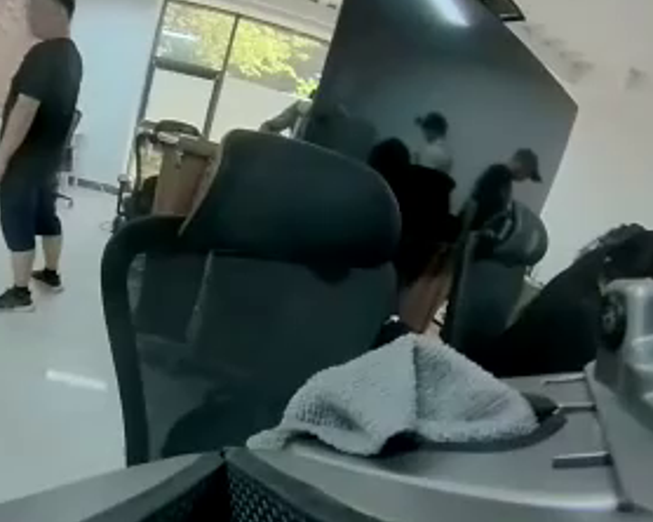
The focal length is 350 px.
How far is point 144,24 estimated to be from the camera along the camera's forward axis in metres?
3.159

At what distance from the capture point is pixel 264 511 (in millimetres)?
78

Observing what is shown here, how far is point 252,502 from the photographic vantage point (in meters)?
0.082

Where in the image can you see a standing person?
[45,139]

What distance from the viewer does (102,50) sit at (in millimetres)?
3067

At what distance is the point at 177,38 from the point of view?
3.371m

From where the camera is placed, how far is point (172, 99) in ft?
11.703
